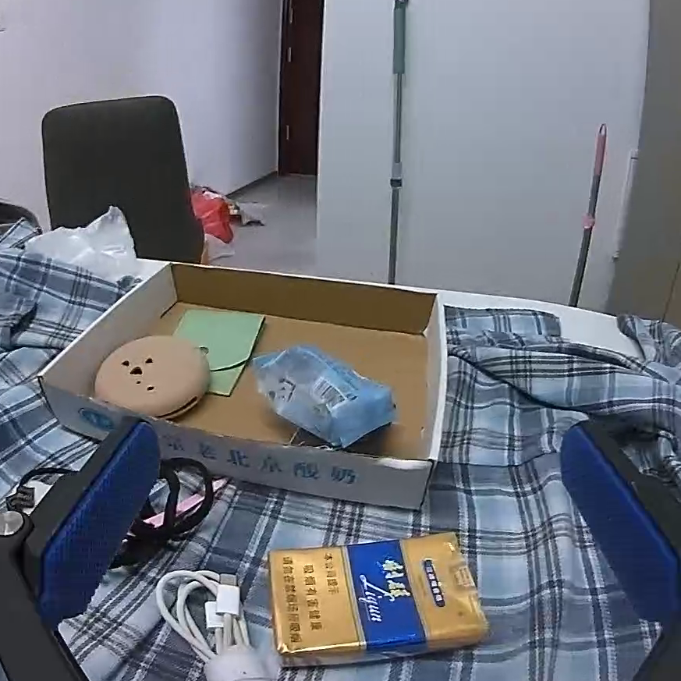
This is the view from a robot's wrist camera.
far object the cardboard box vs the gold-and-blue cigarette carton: The cardboard box
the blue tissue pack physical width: 4.3cm
